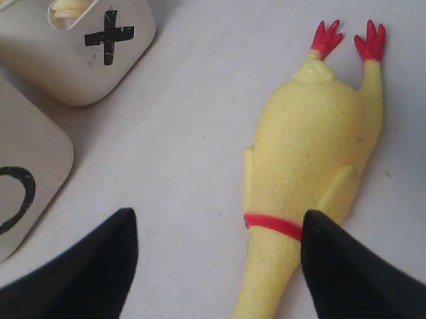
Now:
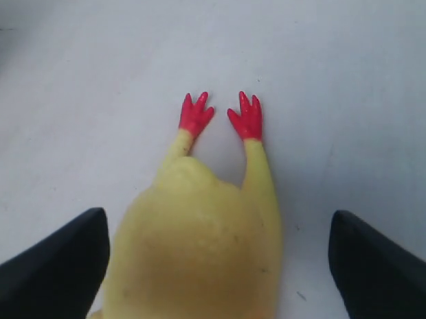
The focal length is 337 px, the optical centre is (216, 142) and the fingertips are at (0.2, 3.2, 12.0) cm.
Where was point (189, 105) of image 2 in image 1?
[322, 31]
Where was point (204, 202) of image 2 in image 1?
[324, 88]
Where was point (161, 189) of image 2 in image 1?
[295, 79]
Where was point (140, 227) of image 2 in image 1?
[280, 99]
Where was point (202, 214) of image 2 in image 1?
[322, 95]
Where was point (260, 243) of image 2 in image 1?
[360, 122]
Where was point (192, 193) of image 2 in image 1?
[317, 82]
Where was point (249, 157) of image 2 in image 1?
[366, 73]
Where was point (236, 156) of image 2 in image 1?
[356, 73]
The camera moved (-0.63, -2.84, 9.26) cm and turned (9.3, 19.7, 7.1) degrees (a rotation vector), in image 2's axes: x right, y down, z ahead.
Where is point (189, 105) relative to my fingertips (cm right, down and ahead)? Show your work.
Same point in image 1: (322, 31)
Lens distortion: small
Corrected for the turn = (322, 31) rotated by (-9.3, -19.7, -7.1) degrees = (191, 88)
Parallax in y = 88 - 105 = -17 px
Pixels from centre = 88 - 142 = -54 px
Depth = (focal length * move down - pixels from centre * move ahead) / parallax = (337 * (-2.84) - (-54) * 9.26) / (-17) = (-957.08 - (-500.04)) / (-17) = -457.04 / (-17) = 26.9 cm
Right of the camera = (x - centre x) * depth / focal length = (189 - 216) * 26.9 / 337 = -2.2 cm
Down from the camera = (y - centre y) * depth / focal length = (105 - 142) * 26.9 / 337 = -3.0 cm
Offset = (right, down, depth) - fingertips = (-2.2, -3.0, 26.9) - (0.2, 3.2, 12.0) = (-2.4, -6.2, 14.9) cm
Is that point where the fingertips would close? no
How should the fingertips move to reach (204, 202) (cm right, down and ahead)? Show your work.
Same point in image 1: (324, 88)
Lens distortion: small
Corrected for the turn = (324, 88) rotated by (-9.3, -19.7, -7.1) degrees = (200, 140)
Parallax in y = 140 - 202 = -62 px
Pixels from centre = 140 - 142 = -2 px
Depth = (focal length * move down - pixels from centre * move ahead) / parallax = (337 * (-2.84) - (-2) * 9.26) / (-62) = (-957.08 - (-18.52)) / (-62) = -938.56 / (-62) = 15.1 cm
Right of the camera = (x - centre x) * depth / focal length = (204 - 216) * 15.1 / 337 = -0.5 cm
Down from the camera = (y - centre y) * depth / focal length = (202 - 142) * 15.1 / 337 = 2.7 cm
Offset = (right, down, depth) - fingertips = (-0.5, 2.7, 15.1) - (0.2, 3.2, 12.0) = (-0.7, -0.5, 3.1) cm
Is that point where the fingertips would close? no
